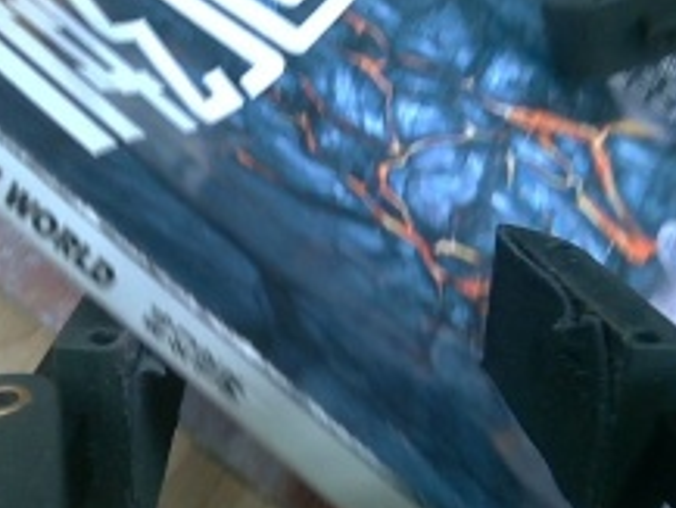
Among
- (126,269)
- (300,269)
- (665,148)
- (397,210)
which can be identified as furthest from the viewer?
(665,148)

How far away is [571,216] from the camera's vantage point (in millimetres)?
147

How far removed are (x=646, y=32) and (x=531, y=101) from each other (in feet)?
0.09

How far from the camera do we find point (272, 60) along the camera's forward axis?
0.15m

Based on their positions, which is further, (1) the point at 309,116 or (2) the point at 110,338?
(1) the point at 309,116

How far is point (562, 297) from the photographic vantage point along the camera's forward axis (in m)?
0.08

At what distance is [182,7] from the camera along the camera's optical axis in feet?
0.48

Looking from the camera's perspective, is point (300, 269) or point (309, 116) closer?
point (300, 269)

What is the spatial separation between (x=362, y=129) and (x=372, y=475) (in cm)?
8.7

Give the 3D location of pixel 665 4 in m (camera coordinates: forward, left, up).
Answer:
(0.150, -0.069, 0.053)

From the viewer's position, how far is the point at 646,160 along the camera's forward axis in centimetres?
15.8

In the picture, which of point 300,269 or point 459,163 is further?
point 459,163

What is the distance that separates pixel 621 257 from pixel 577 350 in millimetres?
72

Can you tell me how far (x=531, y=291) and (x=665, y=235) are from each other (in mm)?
74

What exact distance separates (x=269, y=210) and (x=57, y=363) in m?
0.06

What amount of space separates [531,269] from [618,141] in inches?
3.28

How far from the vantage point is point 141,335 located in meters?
0.07

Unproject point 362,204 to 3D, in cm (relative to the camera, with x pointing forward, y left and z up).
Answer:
(13.7, -0.5, 1.0)

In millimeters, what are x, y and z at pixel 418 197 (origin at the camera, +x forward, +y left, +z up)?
(141, -16, 12)

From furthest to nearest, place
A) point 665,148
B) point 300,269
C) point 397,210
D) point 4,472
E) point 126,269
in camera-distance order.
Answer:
point 665,148
point 397,210
point 300,269
point 126,269
point 4,472

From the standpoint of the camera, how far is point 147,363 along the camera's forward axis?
0.249ft

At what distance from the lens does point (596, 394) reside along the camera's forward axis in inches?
3.02

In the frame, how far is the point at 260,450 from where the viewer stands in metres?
0.12
